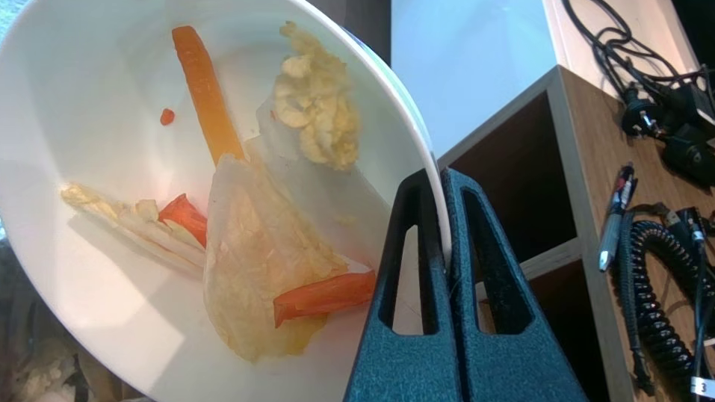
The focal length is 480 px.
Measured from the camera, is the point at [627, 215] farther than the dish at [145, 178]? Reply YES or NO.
YES.
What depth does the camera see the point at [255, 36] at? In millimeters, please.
131 mm.
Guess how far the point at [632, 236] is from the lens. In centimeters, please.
35.1 cm.
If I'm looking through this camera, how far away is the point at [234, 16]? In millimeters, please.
126 mm.
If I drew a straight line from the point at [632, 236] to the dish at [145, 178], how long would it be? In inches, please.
13.3 in.
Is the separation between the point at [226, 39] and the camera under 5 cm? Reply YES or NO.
NO.
